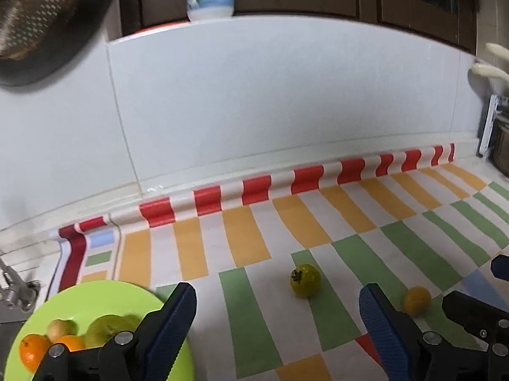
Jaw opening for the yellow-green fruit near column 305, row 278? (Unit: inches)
Something like 1.0 inches.
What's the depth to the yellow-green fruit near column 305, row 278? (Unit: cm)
It's roughly 22.0 centimeters from the lens.
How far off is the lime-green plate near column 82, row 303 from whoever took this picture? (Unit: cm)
Roughly 20.2 centimeters.
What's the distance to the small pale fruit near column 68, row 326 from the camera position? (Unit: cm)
It's about 17.5 centimeters away.
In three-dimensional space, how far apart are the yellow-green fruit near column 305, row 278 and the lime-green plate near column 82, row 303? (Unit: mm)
Around 229 millimeters, point to point.
